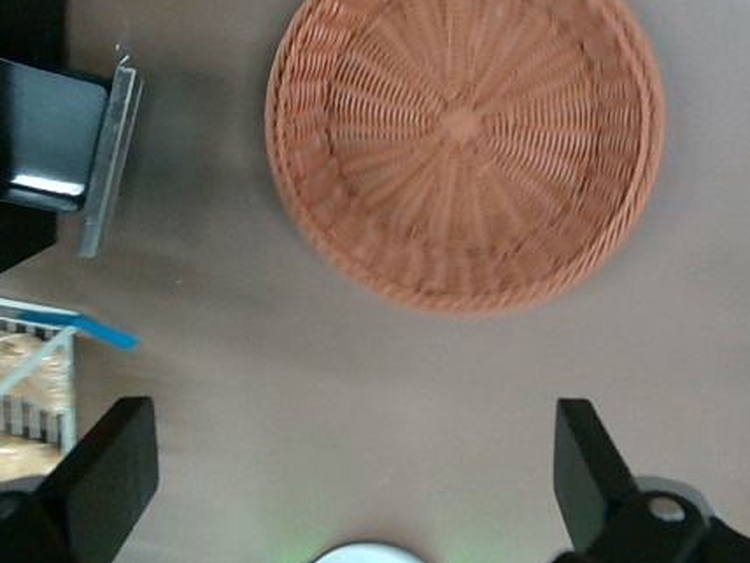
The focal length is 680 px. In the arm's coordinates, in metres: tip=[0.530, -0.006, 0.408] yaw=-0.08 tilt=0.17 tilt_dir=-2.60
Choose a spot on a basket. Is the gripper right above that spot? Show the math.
Basket: pixel (466, 95)
Where the gripper would land: (460, 128)
Gap right in the picture ≈ 0.005 m
Gap up in the picture ≈ 0.027 m
Picture right, in the arm's axes = (cos(yaw), sin(yaw)) = (cos(-0.08), sin(-0.08)) = (0.997, -0.080)
Picture up, in the arm's axes = (-sin(yaw), cos(yaw)) = (0.080, 0.997)
Move = gap right · picture right + gap up · picture up = 0.005 · (0.997, -0.080) + 0.027 · (0.080, 0.997) = (0.007, 0.027) m
Goal = tip + move = (0.530, -0.006) + (0.007, 0.027) = (0.537, 0.021) m
Length of the move = √(0.007² + 0.027²) = 0.028 m
Lined up (within 0.02 m)? 0.028 ≥ 0.02, so no
